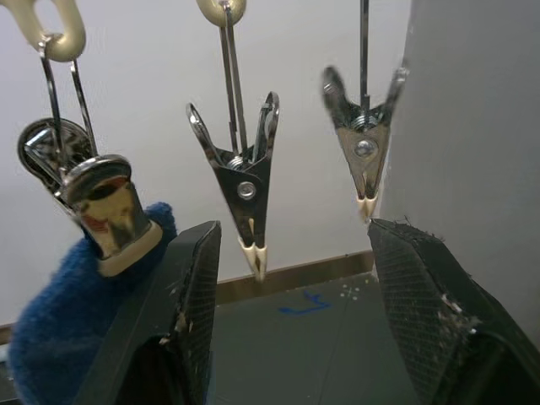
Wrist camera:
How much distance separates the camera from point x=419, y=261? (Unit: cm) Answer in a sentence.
The range from the camera to point x=419, y=261 is 7.4 cm.
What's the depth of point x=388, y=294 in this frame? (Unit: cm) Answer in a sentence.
The camera sees point x=388, y=294 at a depth of 9.1 cm.
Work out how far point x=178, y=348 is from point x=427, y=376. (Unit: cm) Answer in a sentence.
The straight-line distance between point x=178, y=348 and point x=427, y=376 is 5.2 cm.
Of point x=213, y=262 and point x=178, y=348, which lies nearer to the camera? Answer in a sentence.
In the comparison between point x=213, y=262 and point x=178, y=348, the closer to the camera is point x=178, y=348.
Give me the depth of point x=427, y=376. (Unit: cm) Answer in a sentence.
From the lens, point x=427, y=376 is about 7.0 cm away.
